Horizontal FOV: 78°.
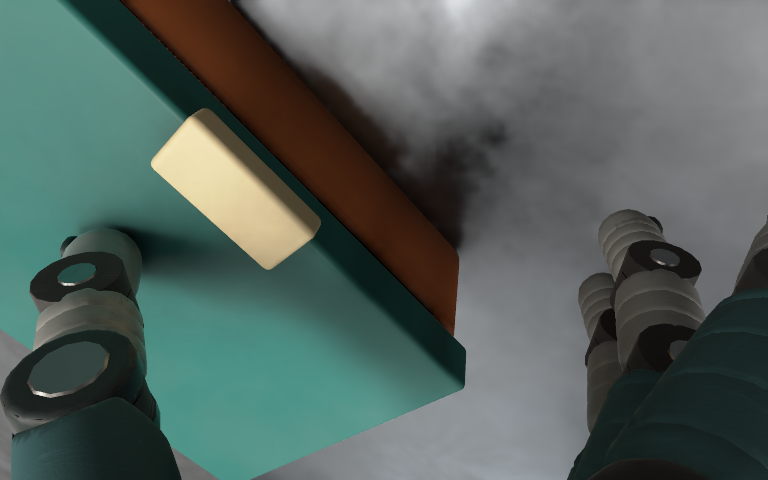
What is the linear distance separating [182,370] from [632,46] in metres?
0.19

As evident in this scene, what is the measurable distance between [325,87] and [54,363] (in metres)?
0.13

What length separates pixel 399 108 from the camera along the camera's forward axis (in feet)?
0.58

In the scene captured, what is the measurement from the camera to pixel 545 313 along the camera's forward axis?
0.717 ft

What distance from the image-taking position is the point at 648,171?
0.574ft

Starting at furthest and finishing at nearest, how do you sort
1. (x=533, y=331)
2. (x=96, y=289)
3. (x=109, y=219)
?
(x=533, y=331) > (x=109, y=219) > (x=96, y=289)

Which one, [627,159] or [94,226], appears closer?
[94,226]

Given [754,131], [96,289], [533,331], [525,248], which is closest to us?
[96,289]

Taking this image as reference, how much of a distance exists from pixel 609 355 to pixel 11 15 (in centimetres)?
16.4

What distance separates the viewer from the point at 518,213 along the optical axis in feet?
0.64

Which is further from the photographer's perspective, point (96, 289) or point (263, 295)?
point (263, 295)

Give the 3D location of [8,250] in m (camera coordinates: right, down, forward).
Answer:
(-0.121, 0.003, 0.153)

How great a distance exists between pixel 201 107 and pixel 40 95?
39 millimetres

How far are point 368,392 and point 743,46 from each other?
0.16 metres

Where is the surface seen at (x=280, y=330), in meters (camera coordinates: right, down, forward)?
(-0.033, 0.029, 0.151)

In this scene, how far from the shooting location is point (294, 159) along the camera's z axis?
144 millimetres

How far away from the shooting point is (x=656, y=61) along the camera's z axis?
0.509 ft

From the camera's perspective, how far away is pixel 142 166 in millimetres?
126

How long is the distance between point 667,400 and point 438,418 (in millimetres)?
234

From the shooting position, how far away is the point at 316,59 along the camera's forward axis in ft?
0.57

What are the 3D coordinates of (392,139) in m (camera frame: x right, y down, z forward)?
(0.003, -0.039, 0.186)

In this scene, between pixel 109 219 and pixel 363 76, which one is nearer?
pixel 109 219

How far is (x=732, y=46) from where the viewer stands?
0.15 metres
